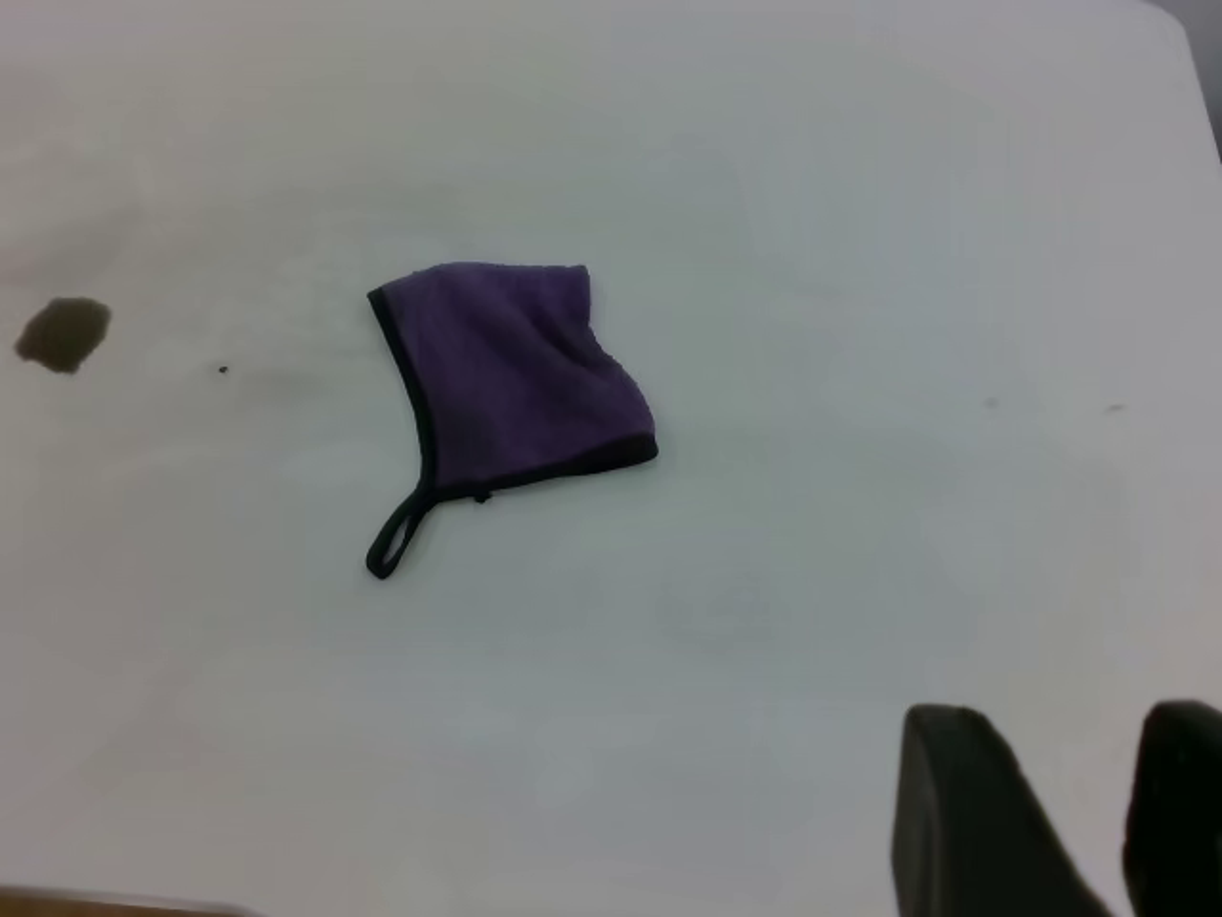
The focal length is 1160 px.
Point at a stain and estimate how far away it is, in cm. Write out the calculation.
Position in the image: (65, 333)
Edges: (38, 362), (91, 300)
Apparent size = sqrt((91 - 38)^2 + (362 - 300)^2) = 82 px
Real size ≈ 4.1 cm
Distance from the camera = focal length * real size / apparent size = 1160 * 4.1 / 82 = 58.0 cm
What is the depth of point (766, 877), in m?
0.451
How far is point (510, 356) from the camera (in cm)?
56.4
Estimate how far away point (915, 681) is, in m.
0.493
